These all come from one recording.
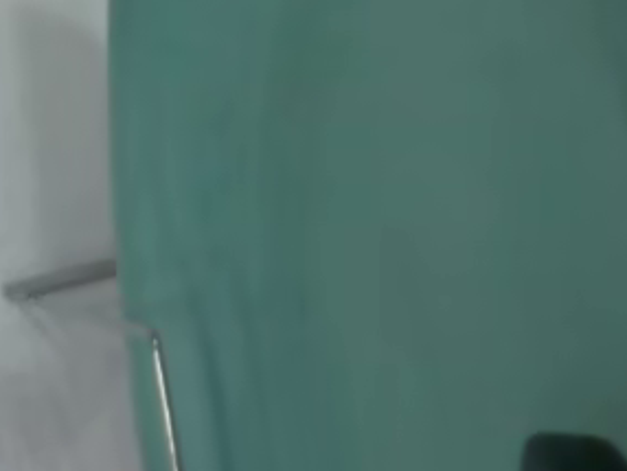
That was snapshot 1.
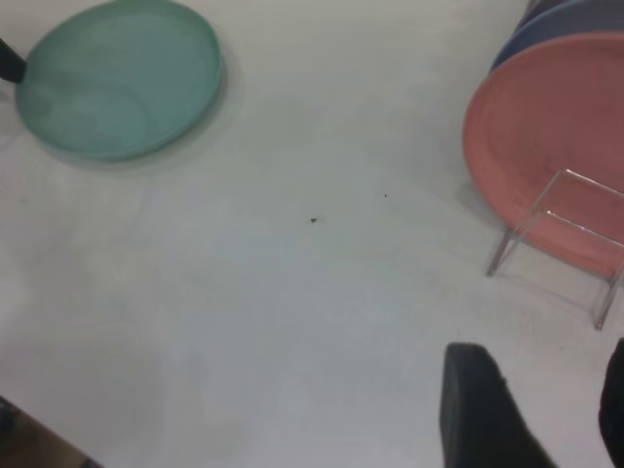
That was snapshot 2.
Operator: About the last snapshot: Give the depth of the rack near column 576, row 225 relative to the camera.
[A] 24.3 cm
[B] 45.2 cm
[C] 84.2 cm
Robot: [B]
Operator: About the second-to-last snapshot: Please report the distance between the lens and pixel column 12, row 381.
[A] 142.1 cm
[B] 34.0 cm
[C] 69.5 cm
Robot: [B]
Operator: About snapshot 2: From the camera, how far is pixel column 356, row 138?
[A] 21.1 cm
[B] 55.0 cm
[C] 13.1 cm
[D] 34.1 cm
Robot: [B]
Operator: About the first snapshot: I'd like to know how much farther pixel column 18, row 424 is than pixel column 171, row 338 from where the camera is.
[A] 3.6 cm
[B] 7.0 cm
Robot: [B]
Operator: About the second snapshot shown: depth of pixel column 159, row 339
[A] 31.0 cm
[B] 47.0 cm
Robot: [B]
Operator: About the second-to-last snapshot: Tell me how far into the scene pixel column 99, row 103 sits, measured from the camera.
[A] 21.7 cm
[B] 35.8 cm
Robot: [B]
